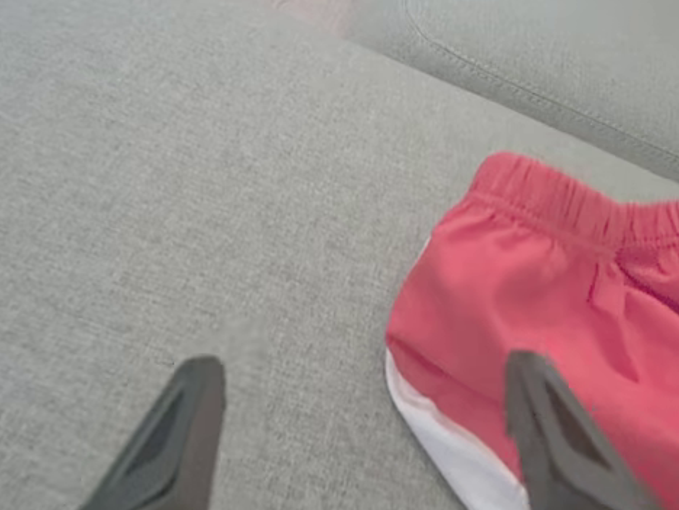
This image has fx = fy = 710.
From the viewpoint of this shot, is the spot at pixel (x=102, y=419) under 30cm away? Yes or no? yes
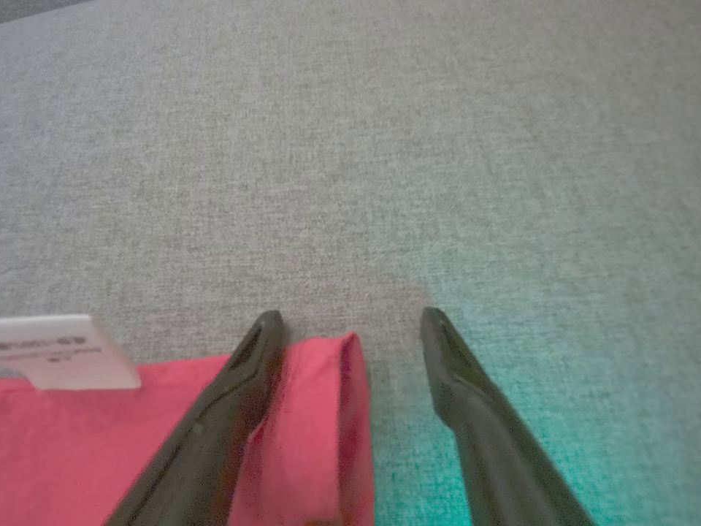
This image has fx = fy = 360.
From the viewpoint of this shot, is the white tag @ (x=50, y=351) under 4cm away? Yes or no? no
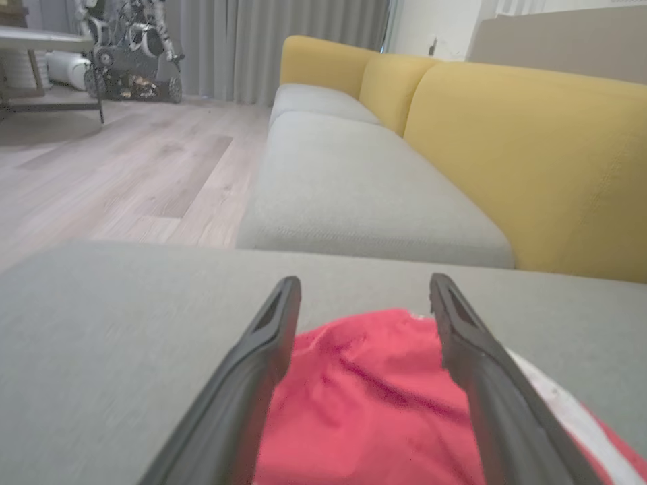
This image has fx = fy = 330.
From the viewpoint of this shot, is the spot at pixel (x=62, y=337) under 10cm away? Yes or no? no
